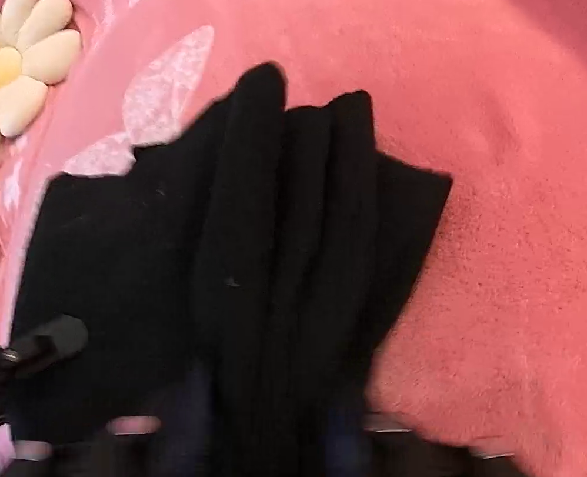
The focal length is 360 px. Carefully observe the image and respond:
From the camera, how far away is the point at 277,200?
142 mm

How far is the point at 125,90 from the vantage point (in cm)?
30.4

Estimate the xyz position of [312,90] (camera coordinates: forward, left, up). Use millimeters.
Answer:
(186, -12, 80)

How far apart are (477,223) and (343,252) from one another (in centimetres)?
5.5

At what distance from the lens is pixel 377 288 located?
0.13 metres

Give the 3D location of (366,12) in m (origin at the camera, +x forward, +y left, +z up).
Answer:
(0.200, -0.051, 0.147)

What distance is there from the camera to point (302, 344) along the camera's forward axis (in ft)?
0.39

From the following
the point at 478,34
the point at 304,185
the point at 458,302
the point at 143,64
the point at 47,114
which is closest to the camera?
the point at 458,302

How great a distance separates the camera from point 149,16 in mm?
383

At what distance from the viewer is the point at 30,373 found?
0.12m

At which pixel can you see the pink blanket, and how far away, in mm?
(526, 174), 127 mm

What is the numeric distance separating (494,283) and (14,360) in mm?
198

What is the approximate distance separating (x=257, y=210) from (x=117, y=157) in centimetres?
18.4

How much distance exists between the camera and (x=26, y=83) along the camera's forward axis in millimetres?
650

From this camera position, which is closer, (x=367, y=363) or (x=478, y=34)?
(x=367, y=363)

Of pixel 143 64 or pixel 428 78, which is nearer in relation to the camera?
pixel 428 78

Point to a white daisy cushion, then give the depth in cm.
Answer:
(3, 69), 66.0 cm

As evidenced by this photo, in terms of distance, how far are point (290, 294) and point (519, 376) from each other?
0.09m

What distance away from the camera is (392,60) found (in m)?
0.17
